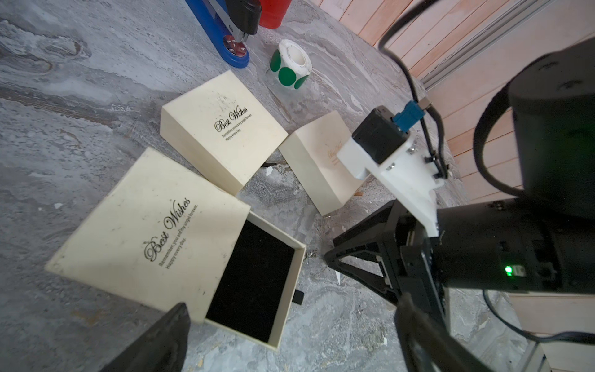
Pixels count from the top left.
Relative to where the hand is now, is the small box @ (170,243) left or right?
Left, that's it.
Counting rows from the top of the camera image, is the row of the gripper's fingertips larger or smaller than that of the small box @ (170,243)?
The row number is larger for the gripper's fingertips.
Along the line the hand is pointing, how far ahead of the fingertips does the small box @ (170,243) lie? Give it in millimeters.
Estimated 36 millimeters.
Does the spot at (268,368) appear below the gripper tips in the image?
Yes.
